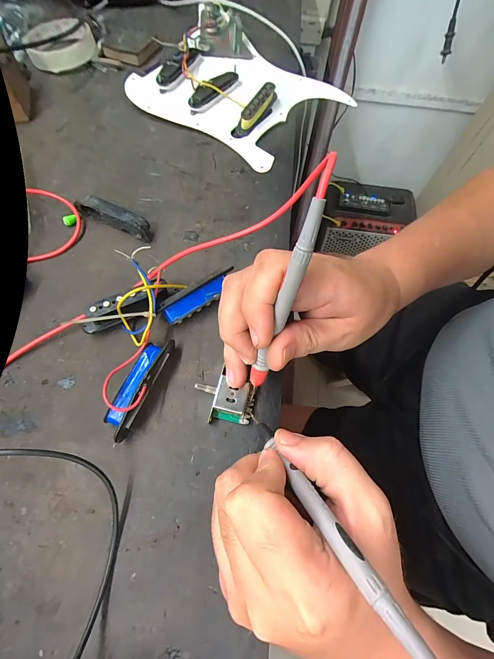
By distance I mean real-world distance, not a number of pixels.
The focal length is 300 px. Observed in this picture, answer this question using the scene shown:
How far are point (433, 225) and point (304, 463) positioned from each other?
0.26m

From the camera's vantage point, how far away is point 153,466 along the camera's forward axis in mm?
212

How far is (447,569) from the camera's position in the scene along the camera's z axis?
317mm

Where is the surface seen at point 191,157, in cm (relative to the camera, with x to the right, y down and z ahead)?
(-6.2, -19.2, 33.5)

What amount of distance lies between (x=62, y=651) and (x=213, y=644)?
3.39 inches

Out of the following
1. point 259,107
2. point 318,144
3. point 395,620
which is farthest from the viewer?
point 318,144

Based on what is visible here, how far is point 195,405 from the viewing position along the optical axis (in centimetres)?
23.1

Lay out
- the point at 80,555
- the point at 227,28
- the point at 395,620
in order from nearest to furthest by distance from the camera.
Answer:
the point at 395,620 < the point at 80,555 < the point at 227,28

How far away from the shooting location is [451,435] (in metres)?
0.31

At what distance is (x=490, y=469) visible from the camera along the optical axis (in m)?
0.27

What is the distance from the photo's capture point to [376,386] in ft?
1.53

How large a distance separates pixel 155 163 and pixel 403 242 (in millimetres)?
268

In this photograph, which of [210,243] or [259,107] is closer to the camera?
[210,243]

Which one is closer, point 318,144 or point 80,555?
point 80,555

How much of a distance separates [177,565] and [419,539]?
0.28 m

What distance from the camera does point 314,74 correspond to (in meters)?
0.51

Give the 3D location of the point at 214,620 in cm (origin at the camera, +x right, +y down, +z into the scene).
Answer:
(-1.9, 17.5, 18.1)

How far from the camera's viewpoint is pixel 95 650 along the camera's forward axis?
0.17m

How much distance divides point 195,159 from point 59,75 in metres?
0.23

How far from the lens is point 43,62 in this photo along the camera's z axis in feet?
1.22

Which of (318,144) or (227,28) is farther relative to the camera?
(318,144)

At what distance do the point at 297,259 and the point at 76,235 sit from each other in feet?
0.77

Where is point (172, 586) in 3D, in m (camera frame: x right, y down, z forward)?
(-0.046, 0.159, 0.186)
